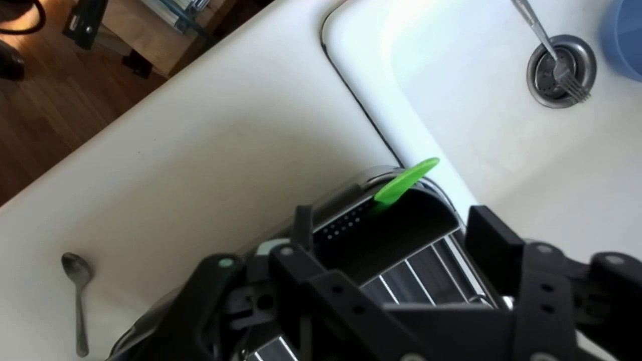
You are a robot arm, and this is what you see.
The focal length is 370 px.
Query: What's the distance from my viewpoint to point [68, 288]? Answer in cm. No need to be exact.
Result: 43
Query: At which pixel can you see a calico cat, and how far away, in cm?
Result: Not found.
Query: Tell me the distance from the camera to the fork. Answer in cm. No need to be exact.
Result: 59
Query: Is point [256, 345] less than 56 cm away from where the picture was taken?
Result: Yes.
